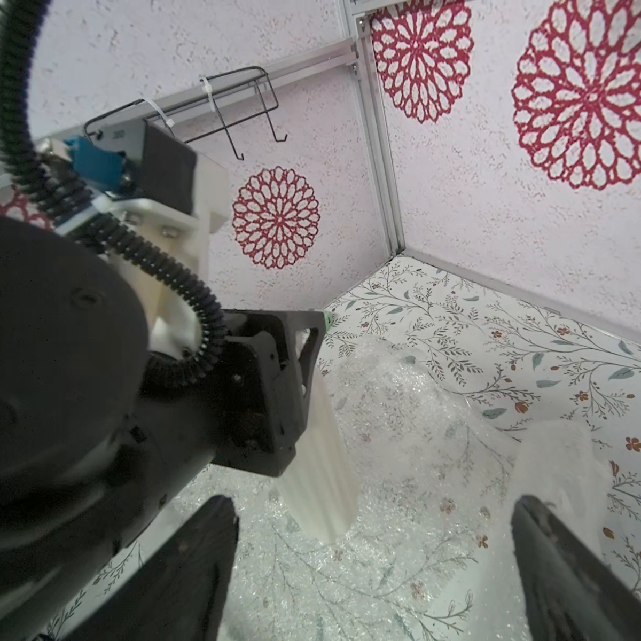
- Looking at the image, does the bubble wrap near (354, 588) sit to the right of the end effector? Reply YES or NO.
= NO
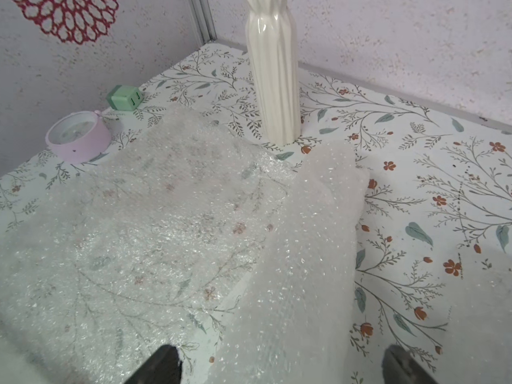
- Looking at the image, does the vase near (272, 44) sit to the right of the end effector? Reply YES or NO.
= NO
